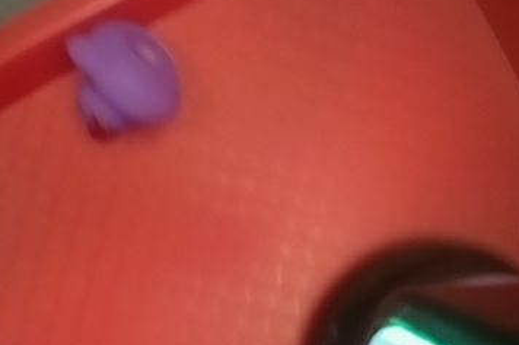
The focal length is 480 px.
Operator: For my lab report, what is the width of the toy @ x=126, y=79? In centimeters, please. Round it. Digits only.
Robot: 3
